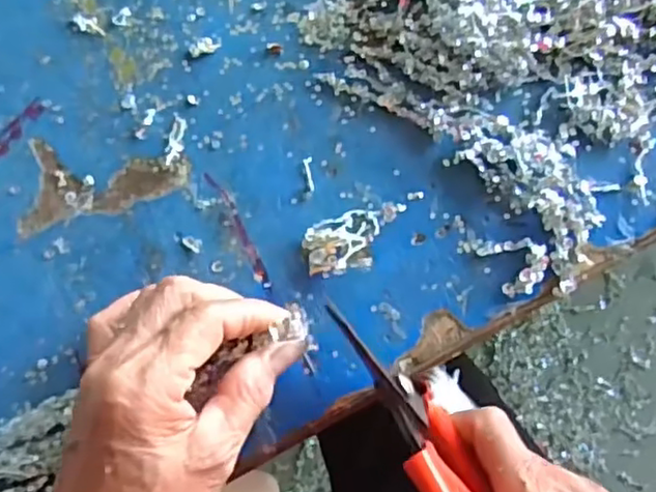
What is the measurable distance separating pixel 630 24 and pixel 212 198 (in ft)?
0.751

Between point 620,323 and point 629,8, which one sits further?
point 620,323

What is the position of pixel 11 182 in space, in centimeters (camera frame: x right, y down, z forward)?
(-15.8, -3.2, 34.7)

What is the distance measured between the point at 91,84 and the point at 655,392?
0.926 meters

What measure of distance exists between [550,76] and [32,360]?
0.949ft

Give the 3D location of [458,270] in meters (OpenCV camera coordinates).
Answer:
(0.062, 0.012, 0.326)

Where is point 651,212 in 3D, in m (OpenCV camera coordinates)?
(0.156, -0.016, 0.329)

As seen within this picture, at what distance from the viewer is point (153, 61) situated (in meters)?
0.360

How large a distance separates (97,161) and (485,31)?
20.4 cm

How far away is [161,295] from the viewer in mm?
282

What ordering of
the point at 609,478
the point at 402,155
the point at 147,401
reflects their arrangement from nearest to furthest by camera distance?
1. the point at 147,401
2. the point at 402,155
3. the point at 609,478

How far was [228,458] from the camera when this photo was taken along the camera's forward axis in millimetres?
265

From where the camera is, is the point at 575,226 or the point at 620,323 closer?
the point at 575,226

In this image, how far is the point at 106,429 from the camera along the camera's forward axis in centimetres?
24.6

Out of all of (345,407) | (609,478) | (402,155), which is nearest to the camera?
(345,407)

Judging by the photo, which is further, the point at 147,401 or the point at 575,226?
the point at 575,226

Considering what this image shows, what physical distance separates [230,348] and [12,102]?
182mm

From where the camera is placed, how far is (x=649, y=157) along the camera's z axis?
33.8 centimetres

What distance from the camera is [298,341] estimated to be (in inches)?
11.63

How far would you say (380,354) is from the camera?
1.044 feet

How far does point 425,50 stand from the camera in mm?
350

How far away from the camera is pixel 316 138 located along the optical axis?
1.140ft

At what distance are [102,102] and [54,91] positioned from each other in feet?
0.089
